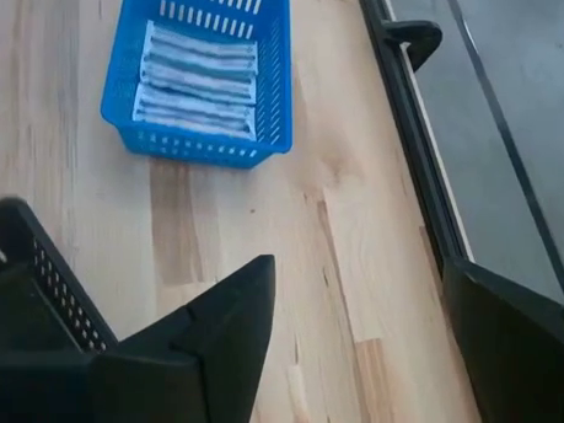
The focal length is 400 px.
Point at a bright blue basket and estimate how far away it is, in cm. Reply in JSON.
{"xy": [211, 10], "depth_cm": 32.3}
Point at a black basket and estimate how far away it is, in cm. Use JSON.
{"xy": [11, 305], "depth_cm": 21.7}
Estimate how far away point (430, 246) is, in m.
0.351
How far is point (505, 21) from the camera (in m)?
2.285
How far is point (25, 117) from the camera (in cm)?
25.7
